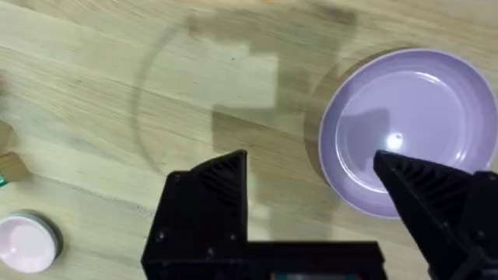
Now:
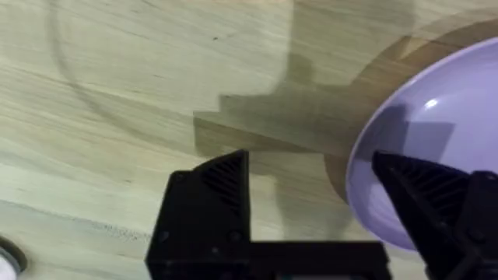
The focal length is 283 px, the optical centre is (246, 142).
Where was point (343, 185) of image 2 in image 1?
[319, 165]
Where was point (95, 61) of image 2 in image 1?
[157, 73]
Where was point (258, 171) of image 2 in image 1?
[258, 153]
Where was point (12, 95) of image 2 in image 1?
[97, 96]
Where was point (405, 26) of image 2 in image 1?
[344, 52]
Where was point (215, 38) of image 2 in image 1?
[232, 59]
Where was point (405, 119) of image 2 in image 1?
[353, 111]
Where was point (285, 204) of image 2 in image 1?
[278, 182]
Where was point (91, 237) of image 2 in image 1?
[123, 218]
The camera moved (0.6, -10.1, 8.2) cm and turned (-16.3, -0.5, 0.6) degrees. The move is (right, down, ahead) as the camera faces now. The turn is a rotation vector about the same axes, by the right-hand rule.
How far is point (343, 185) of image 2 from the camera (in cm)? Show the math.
In image 1: (319, 165)
Lens distortion: small
Corrected for the turn = (319, 165) rotated by (16.3, 0.5, -0.6) degrees = (323, 83)
Parallax in y = 83 - 185 = -102 px
Pixels from centre = 83 - 142 = -59 px
Depth = (focal length * move down - pixels from centre * move ahead) / parallax = (283 * (-10.1) - (-59) * 8.2) / (-102) = (-2858.3 - (-483.8)) / (-102) = -2374.5 / (-102) = 23.3 cm
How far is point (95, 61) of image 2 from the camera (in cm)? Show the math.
In image 1: (157, 73)
Lens distortion: small
Corrected for the turn = (157, 73) rotated by (16.3, 0.5, -0.6) degrees = (148, -20)
Parallax in y = -20 - 61 = -81 px
Pixels from centre = -20 - 142 = -162 px
Depth = (focal length * move down - pixels from centre * move ahead) / parallax = (283 * (-10.1) - (-162) * 8.2) / (-81) = (-2858.3 - (-1328.4)) / (-81) = -1529.9 / (-81) = 18.9 cm
